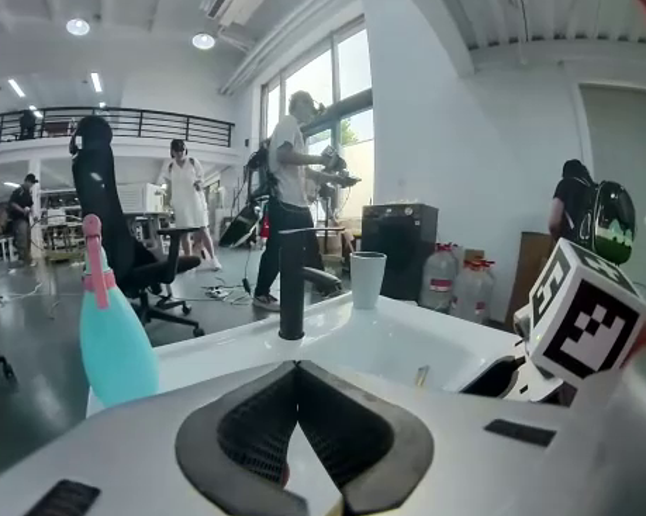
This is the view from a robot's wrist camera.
the surface at column 455, row 286 further than 3 m from cam
nope

How far back from the lens is the surface at column 266, row 186?
roughly 1.39 m

I'm trying to figure out if the surface at column 384, row 166 or the surface at column 424, row 265 is closer to the camera. Which?
the surface at column 424, row 265

How much greater is the camera distance to the surface at column 414, row 162 than to the surface at column 368, row 255?
roughly 1.94 m

